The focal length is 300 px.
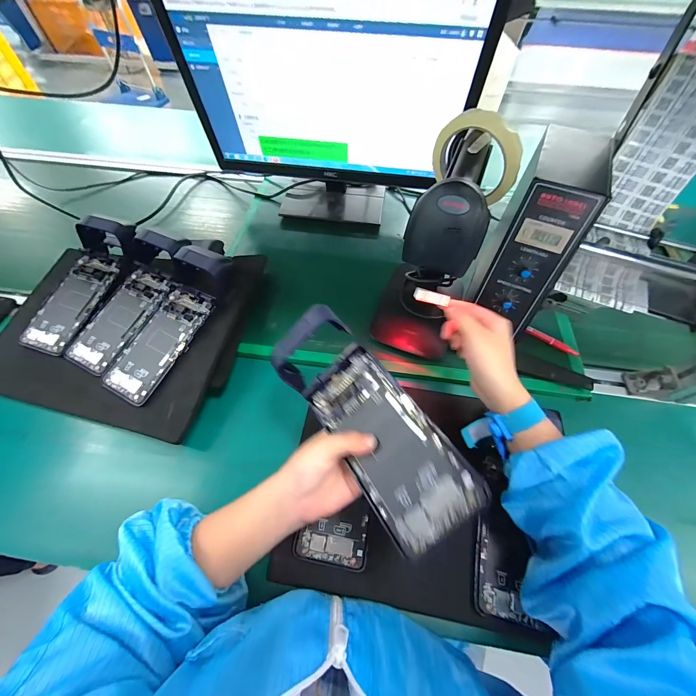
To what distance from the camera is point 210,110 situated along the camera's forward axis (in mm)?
489

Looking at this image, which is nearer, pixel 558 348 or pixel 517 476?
pixel 517 476

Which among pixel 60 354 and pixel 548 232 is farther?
pixel 60 354

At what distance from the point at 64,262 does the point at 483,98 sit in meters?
1.382

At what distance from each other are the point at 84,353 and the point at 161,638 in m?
0.357

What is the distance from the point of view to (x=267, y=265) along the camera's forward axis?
0.506m

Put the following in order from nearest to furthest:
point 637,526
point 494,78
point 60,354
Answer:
point 637,526 → point 60,354 → point 494,78

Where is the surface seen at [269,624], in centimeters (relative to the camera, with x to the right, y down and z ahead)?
(-6.0, 21.0, 22.5)

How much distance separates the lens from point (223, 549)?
25.2cm

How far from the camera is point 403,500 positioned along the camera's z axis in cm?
22.2

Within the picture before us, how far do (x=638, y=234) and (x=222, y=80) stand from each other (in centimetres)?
61.2

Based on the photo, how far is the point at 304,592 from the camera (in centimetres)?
25.8

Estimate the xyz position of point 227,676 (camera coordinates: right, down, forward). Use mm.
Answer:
(-75, 205, 185)

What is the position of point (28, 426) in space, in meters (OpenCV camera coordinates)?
(-0.461, 0.113, 0.428)

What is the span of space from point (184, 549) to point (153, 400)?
20.0cm

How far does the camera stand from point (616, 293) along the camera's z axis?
329 mm

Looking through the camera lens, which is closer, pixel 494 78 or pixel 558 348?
pixel 558 348

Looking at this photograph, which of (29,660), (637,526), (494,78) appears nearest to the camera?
(29,660)

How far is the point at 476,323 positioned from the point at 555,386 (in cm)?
23.7

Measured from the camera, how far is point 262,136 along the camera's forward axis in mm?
518

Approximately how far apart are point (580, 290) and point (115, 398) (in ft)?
1.912

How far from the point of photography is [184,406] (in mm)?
374

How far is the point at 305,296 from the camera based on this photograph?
48.4 cm
